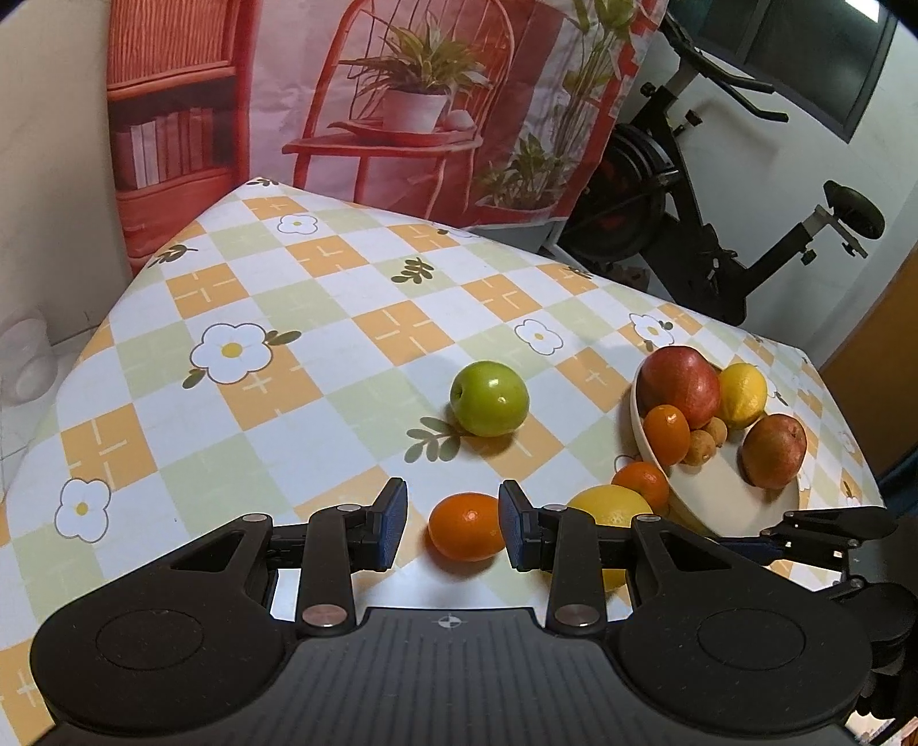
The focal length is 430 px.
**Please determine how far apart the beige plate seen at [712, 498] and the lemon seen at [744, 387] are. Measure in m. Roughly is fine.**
0.10 m

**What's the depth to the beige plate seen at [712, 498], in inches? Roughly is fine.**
11 in

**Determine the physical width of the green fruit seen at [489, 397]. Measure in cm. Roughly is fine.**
5 cm

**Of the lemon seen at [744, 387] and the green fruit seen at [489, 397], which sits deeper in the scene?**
The lemon

